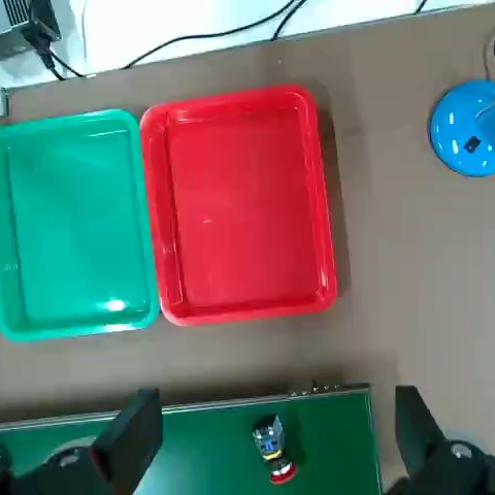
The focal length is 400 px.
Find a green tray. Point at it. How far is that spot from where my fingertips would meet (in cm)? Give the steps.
Where the fingertips would meet: at (281, 389), depth ≈ 15.6 cm
Green tray: at (69, 248), depth ≈ 63.0 cm
Forward = object depth - fingertip depth = 63.0 - 15.6 = 47.4 cm
Right of the fingertips ≈ -36.3 cm
Down from the fingertips ≈ -5.7 cm
Distance = √(forward² + right² + down²) = √(47.4² + (-36.3)² + (-5.7)²) = 60.0 cm
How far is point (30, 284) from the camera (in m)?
0.635
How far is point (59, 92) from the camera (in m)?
0.632
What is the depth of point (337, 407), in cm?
54.0
